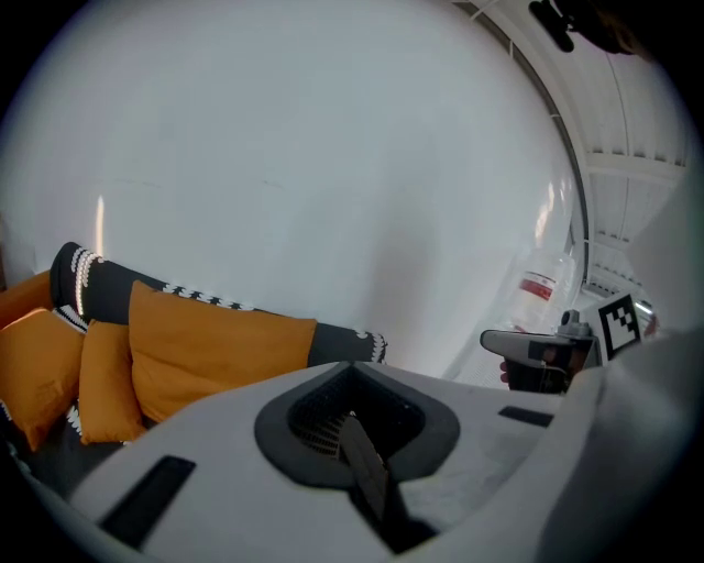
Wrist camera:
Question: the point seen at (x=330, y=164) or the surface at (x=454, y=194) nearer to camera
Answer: the point seen at (x=330, y=164)

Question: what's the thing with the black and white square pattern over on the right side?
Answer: it's a white panel with a black and white marker, on what looks like a gripper device.

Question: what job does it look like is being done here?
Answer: maybe tidying or arranging pillows

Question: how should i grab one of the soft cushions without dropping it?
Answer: pinch a corner or edge firmly

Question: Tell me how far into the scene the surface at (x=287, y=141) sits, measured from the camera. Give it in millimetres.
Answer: 352 mm

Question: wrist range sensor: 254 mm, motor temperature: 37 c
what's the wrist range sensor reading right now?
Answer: the wrist range sensor reads 254 mm.

